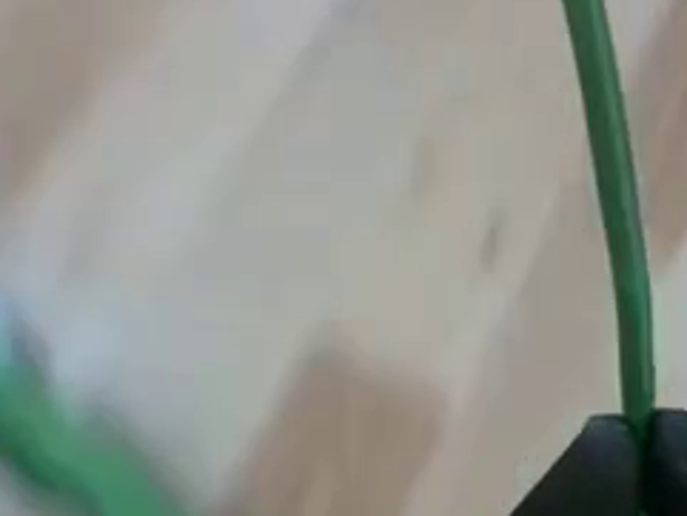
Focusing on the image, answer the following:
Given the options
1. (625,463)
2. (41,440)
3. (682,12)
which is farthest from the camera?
(682,12)

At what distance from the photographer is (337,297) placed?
0.930ft

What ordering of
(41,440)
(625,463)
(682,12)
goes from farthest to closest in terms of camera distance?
1. (682,12)
2. (41,440)
3. (625,463)

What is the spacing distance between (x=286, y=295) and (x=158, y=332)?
36 millimetres

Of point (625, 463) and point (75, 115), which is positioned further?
point (75, 115)

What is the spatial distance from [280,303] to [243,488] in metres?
0.05

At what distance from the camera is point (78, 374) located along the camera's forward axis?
0.28 m

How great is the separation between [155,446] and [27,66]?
115mm

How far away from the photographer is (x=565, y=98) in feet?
0.99

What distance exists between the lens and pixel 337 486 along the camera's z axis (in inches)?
10.70

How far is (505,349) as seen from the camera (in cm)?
28.2

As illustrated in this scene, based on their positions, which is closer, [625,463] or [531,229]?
[625,463]

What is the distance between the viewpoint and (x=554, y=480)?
8.2 centimetres

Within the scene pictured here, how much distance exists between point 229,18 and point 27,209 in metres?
0.08

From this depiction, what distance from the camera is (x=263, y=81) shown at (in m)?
0.30

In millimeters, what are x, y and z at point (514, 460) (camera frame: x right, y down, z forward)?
(52, 62, 275)

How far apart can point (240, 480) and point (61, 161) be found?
0.10m

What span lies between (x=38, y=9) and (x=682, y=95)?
0.20 metres

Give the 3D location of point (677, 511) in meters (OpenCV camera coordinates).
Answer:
(0.031, 0.024, 0.080)

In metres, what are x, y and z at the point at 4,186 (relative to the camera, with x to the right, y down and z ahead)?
(-0.091, -0.019, 0.286)

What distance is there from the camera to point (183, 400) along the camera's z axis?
10.84 inches

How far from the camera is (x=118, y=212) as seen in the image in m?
0.29

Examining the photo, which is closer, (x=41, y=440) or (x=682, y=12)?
(x=41, y=440)
